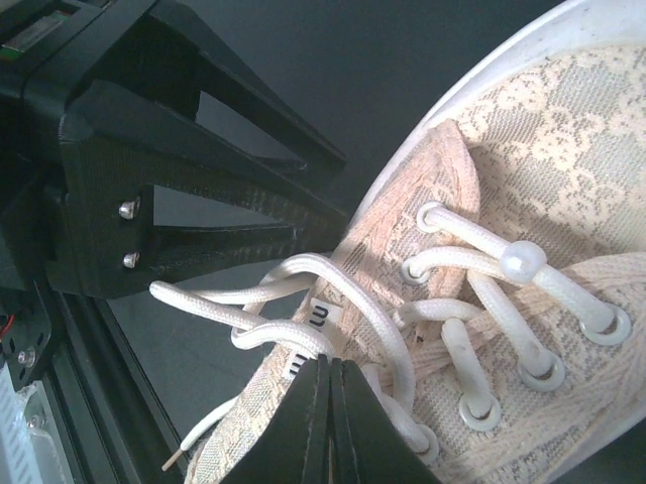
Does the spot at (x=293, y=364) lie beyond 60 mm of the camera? Yes
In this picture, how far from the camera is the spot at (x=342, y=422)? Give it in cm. I'd estimate 6.7 cm.
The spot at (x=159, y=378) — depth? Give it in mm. Looks like 233 mm.
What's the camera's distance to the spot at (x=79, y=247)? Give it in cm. Roughly 10.5 cm from the viewpoint.
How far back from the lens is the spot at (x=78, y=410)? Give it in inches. Around 10.7 in.
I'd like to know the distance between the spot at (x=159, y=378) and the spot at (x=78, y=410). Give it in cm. I get 9.0 cm.
